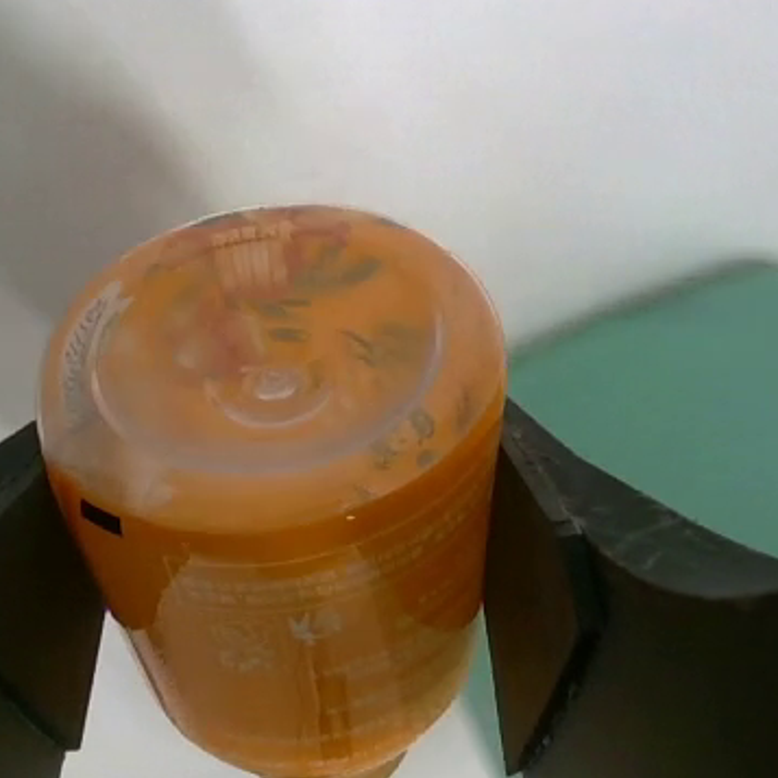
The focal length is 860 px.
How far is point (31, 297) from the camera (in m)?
0.21
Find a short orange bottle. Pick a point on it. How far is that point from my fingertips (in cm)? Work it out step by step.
Where the fingertips would meet: pixel (299, 403), depth ~ 14.9 cm
Short orange bottle: pixel (275, 384), depth ~ 10.5 cm
Ahead = object depth - fingertip depth = 10.5 - 14.9 = -4.4 cm
Right of the fingertips ~ -0.1 cm
Down from the fingertips ~ -0.7 cm
Distance = sqrt(ahead**2 + right**2 + down**2) = sqrt((-4.4)**2 + (-0.1)**2 + (-0.7)**2) = 4.5 cm
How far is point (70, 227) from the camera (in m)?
0.21
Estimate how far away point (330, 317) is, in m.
0.11
